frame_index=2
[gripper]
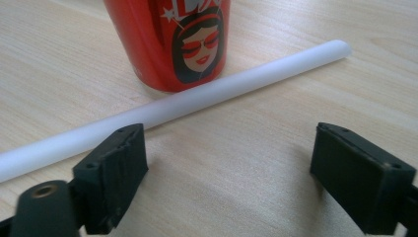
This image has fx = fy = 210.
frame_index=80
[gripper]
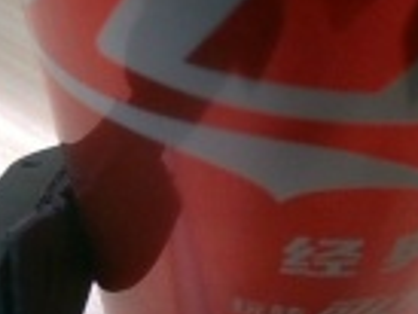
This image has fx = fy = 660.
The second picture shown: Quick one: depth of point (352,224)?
4.6 centimetres.
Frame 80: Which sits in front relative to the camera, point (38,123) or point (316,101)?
Point (316,101).
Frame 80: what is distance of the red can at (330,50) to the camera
3.5 centimetres.
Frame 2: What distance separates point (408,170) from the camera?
5.6 centimetres.
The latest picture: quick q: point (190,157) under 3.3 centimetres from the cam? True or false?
False.
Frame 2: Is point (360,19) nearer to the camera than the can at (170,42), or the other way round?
The can at (170,42).
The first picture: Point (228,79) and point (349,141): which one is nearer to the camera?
Point (349,141).
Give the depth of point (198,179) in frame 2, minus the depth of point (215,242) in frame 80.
4.9 centimetres.
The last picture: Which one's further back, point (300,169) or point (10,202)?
Point (10,202).
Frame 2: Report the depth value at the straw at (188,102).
11.2 centimetres.
